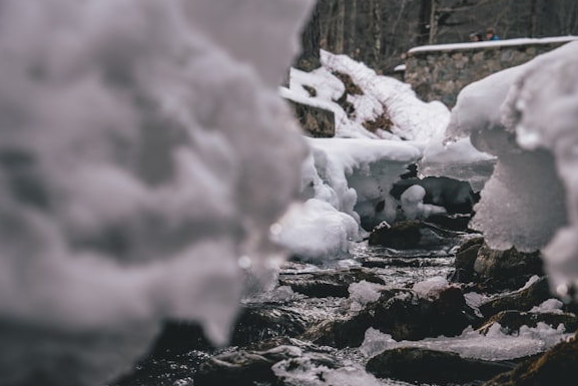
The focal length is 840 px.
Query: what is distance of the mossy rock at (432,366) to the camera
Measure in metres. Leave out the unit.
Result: 2.486
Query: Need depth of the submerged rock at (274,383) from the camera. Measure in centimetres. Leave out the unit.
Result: 226.7
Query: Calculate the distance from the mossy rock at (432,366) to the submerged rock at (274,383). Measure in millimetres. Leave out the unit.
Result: 496
